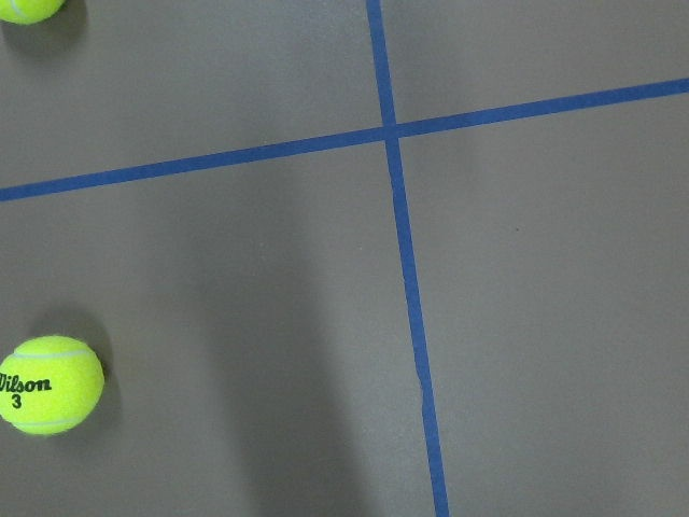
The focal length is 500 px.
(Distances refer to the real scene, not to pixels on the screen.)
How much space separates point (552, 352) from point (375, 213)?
0.17 m

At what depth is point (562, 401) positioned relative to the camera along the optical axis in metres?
0.37

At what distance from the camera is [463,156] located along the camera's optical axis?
0.37 metres

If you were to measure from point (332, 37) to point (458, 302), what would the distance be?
21.8 centimetres

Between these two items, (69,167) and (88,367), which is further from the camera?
(69,167)

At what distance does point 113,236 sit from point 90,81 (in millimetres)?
120

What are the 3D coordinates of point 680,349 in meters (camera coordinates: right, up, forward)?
(0.247, -0.068, 0.363)

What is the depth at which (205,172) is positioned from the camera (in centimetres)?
37.8

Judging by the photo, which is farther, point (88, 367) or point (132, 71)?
point (132, 71)

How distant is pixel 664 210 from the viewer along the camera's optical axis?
14.14 inches

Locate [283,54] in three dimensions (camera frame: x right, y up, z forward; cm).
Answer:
(-4.5, 15.1, 37.0)

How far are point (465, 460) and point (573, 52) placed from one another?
31.2 cm

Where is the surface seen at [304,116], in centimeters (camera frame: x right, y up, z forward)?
(-3.0, 10.4, 37.1)

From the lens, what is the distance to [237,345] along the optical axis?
0.38 m

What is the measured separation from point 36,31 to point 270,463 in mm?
379

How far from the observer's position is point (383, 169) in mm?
370

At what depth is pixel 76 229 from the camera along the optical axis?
386 mm

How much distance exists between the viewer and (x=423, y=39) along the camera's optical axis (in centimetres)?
36.3

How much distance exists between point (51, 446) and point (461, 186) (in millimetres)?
381

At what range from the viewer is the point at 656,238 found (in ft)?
1.18

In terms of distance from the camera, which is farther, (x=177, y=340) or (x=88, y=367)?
(x=177, y=340)
